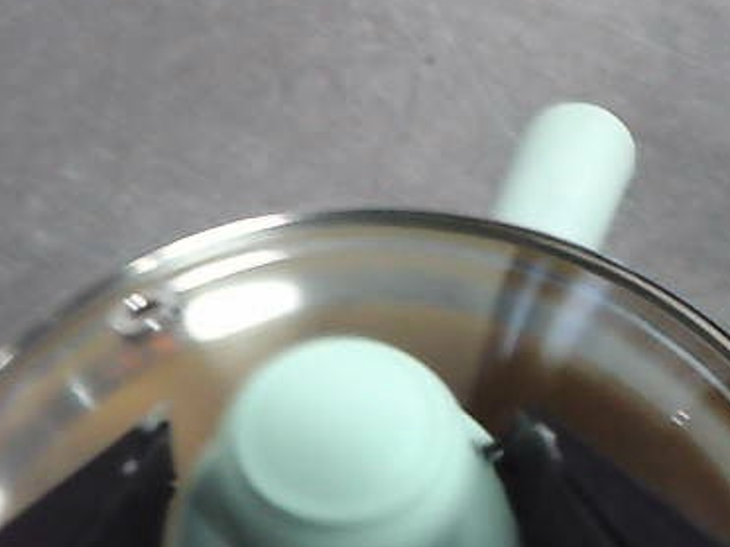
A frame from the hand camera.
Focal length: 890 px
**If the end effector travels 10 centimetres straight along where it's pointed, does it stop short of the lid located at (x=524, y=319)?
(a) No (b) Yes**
a

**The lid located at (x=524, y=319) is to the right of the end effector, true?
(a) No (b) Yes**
b

